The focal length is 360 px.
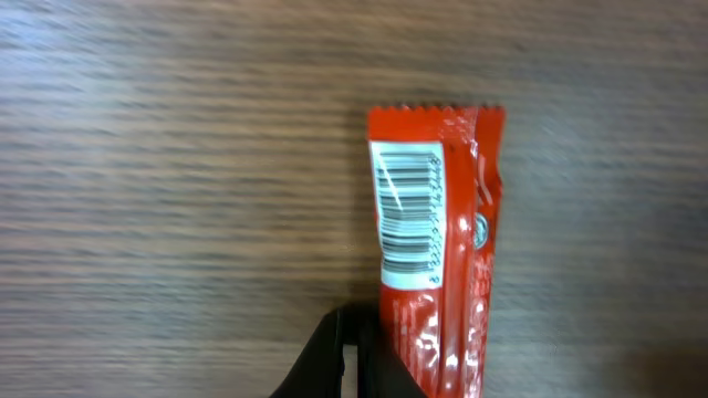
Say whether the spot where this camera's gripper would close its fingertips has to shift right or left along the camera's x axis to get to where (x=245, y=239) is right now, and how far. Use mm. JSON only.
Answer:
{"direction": "left", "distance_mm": 26}

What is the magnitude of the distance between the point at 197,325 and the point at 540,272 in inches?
3.66

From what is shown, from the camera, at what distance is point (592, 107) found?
8.6cm

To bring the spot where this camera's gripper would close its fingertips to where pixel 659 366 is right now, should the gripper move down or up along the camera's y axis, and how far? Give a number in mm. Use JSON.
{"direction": "down", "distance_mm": 18}

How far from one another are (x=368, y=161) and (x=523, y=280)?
5.5 centimetres

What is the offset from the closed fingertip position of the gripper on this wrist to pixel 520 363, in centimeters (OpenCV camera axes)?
(5.1, 1.4, 1.1)

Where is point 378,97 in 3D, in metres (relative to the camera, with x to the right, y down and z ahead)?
(0.006, -0.023, 0.081)

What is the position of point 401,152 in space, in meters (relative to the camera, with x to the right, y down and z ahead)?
(0.011, -0.010, 0.076)

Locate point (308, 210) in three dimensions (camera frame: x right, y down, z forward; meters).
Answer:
(-0.010, 0.003, 0.087)

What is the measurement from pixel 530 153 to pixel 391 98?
0.123 feet

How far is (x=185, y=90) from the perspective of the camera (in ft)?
0.253

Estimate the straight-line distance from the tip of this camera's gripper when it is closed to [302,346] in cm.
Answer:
1.5

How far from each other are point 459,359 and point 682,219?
7.2 centimetres

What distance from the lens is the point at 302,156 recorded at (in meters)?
0.083

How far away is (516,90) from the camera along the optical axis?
8.3 centimetres

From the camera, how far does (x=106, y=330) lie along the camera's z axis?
0.300 feet

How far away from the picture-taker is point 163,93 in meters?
0.077

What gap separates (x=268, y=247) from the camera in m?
0.089

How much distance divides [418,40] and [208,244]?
0.224ft

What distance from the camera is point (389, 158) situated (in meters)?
0.077

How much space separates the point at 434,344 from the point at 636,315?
6.7 centimetres

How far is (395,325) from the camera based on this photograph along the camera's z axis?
85 millimetres
